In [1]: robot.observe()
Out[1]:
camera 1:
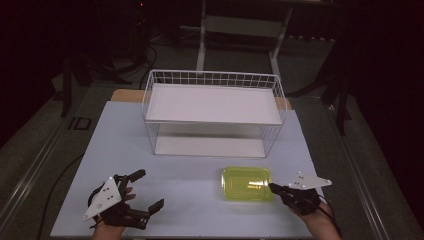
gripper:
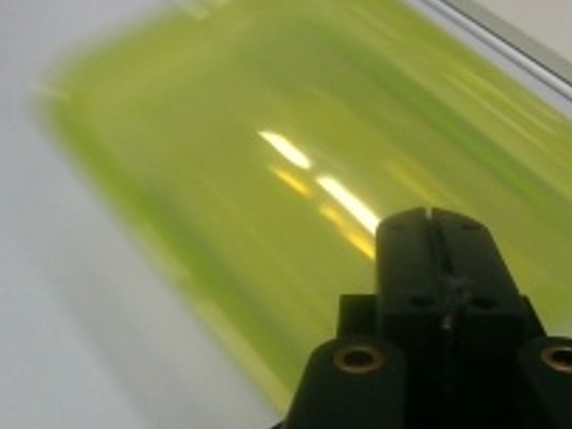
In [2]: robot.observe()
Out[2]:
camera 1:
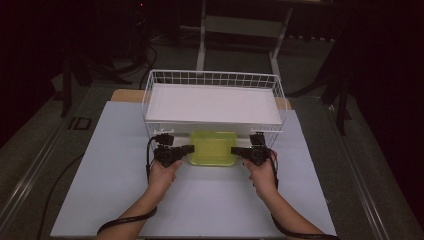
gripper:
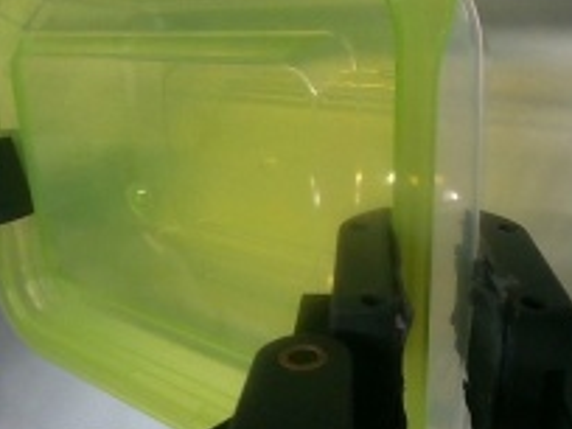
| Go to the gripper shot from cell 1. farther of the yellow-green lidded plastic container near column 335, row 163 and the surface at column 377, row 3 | The surface at column 377, row 3 |
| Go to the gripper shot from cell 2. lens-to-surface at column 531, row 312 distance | 6.9 cm |
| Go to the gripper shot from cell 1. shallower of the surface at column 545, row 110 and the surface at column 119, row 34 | The surface at column 545, row 110 |
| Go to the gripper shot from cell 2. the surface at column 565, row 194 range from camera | 14.0 cm |
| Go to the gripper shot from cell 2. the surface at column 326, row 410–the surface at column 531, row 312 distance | 2.7 cm |
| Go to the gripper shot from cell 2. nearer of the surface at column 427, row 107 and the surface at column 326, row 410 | The surface at column 326, row 410 |
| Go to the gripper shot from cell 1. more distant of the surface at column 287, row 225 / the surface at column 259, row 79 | The surface at column 259, row 79 |
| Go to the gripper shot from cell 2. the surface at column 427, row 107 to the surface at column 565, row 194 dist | 7.2 cm |
